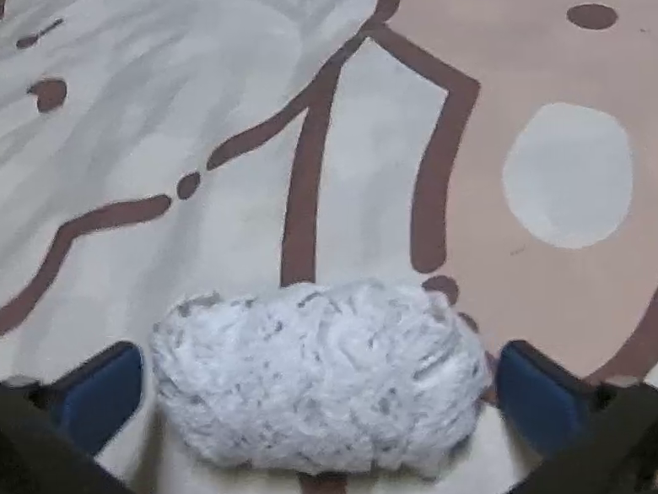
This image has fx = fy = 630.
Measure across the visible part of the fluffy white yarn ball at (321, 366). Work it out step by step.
Physical span ≈ 4.5 cm
Edge pixels: (319, 475), (323, 286)
Apparent span = sqrt((323 - 319)^2 + (475 - 286)^2) = 189 px
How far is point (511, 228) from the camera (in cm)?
18.8
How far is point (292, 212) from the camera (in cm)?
21.4
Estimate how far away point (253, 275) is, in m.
0.20
